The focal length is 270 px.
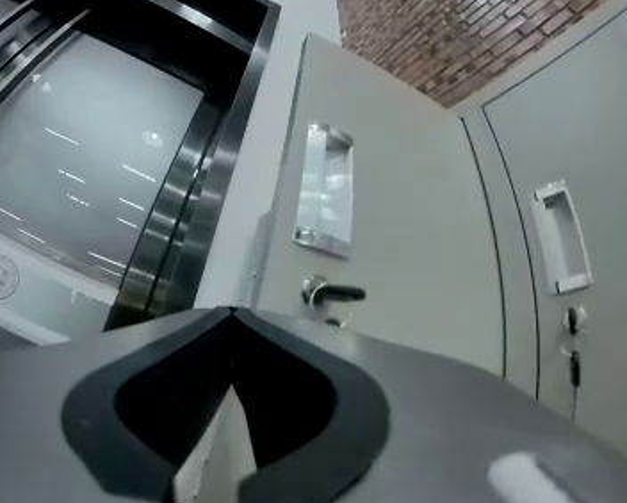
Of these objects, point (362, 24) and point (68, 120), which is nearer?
point (68, 120)

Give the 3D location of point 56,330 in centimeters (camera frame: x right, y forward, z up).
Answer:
(-69.2, 55.9, -27.9)

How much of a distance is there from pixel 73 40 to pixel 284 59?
102.4 centimetres

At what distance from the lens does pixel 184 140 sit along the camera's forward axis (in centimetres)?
90.4

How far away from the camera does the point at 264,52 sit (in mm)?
998

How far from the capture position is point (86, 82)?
2.140 ft

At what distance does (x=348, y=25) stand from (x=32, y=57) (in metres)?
2.029

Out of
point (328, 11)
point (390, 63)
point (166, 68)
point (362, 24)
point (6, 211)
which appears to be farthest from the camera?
point (328, 11)

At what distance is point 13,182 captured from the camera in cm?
48.8

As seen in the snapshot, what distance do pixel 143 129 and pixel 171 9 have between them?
57.0 centimetres

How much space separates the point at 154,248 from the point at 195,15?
102.6cm

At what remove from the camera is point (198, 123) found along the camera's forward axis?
955 mm

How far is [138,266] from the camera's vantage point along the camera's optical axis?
740 millimetres

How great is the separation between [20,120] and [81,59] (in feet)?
1.270

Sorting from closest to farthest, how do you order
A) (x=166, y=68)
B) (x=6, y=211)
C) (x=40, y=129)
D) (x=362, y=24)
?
(x=6, y=211) < (x=40, y=129) < (x=166, y=68) < (x=362, y=24)

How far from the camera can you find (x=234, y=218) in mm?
765

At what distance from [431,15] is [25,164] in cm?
180.3

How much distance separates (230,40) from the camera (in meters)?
0.896

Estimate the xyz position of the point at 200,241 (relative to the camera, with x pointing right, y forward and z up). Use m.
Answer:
(-0.295, 0.674, 0.017)

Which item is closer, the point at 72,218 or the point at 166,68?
the point at 72,218

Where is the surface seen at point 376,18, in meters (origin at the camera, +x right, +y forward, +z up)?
(0.494, 1.328, 1.406)

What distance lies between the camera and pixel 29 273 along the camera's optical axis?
1.704ft

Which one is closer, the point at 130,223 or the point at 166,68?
the point at 130,223
